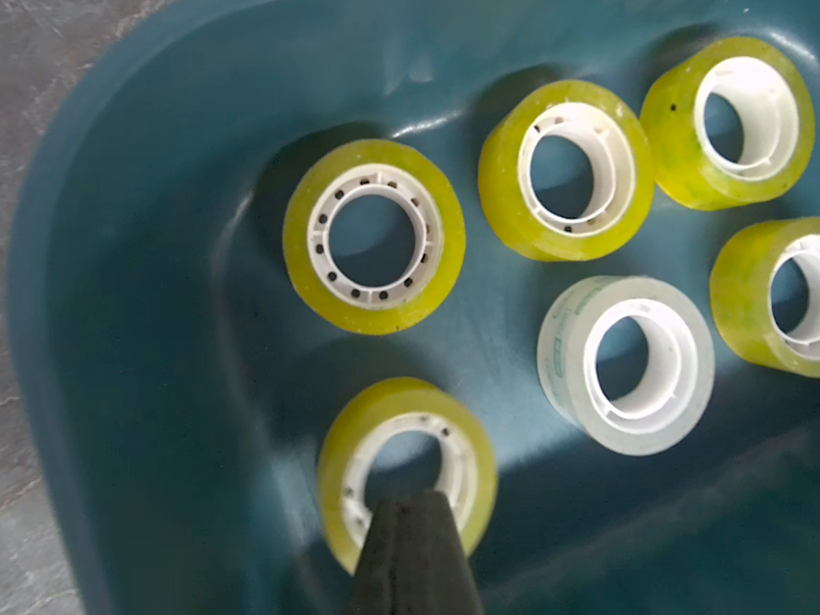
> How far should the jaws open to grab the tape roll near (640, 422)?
Approximately 5.0 centimetres
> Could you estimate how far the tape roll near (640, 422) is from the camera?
Approximately 13.9 centimetres
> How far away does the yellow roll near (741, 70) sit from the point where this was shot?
Approximately 15.1 centimetres
